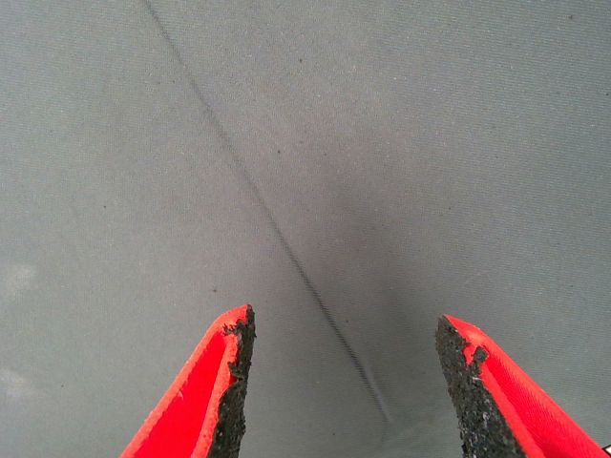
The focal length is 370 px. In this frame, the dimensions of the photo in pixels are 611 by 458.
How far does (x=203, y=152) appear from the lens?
0.180 meters

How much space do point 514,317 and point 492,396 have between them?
0.141 m

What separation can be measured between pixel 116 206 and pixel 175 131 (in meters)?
0.048

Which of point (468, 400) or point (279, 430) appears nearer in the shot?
point (468, 400)

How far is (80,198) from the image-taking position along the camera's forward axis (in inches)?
7.26

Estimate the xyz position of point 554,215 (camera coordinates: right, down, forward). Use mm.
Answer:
(121, -9, 184)

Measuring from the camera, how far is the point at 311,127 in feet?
0.586

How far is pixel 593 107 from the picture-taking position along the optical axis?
0.176 m

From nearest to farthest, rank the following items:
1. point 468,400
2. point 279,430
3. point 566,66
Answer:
point 468,400 → point 566,66 → point 279,430

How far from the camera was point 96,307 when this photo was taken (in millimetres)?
192

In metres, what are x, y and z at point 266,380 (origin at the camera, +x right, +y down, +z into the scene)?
(-0.024, 0.079, 0.197)

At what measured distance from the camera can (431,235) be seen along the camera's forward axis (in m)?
0.186

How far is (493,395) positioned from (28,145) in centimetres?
22.0

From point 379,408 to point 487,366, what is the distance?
142 mm

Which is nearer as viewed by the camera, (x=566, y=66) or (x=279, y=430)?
(x=566, y=66)

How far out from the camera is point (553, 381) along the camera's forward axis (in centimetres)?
19.6

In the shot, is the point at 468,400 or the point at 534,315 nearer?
the point at 468,400

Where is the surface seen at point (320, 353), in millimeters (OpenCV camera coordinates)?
(4, 63, 195)

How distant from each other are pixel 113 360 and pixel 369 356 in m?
0.137

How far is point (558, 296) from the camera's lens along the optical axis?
0.622ft

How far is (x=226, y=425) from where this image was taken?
0.066 m

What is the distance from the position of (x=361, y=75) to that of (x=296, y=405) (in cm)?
17.2

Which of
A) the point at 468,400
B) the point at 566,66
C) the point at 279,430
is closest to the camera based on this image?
the point at 468,400
